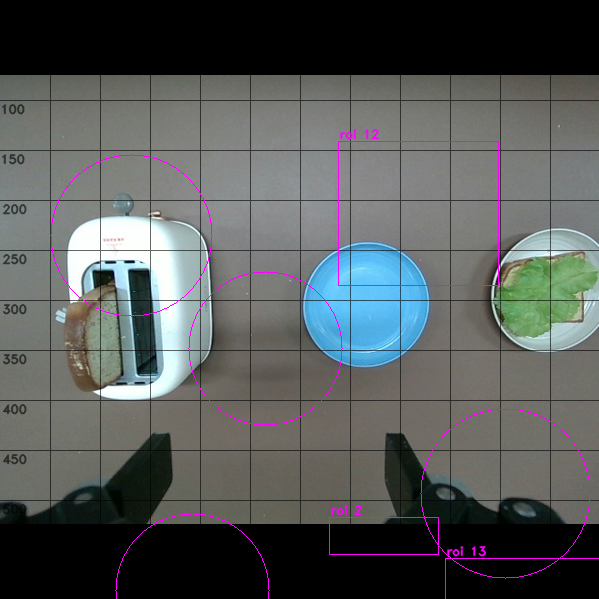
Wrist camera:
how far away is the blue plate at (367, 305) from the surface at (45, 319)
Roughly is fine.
About 52 cm.

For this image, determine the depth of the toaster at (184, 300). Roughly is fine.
Close to 44 cm.

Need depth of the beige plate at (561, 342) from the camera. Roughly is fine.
The depth is 59 cm.

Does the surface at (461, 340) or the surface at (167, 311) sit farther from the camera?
The surface at (461, 340) is the farther one.

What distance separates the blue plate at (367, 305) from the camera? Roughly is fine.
It's roughly 59 cm from the lens.

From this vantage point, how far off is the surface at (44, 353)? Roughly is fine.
Its depth is about 60 cm.

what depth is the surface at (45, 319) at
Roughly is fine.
The depth is 59 cm.

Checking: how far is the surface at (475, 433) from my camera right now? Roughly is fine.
I'd say 63 cm.

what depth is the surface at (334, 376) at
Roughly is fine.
That's 61 cm.

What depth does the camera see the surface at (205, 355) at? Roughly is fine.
57 cm from the camera.

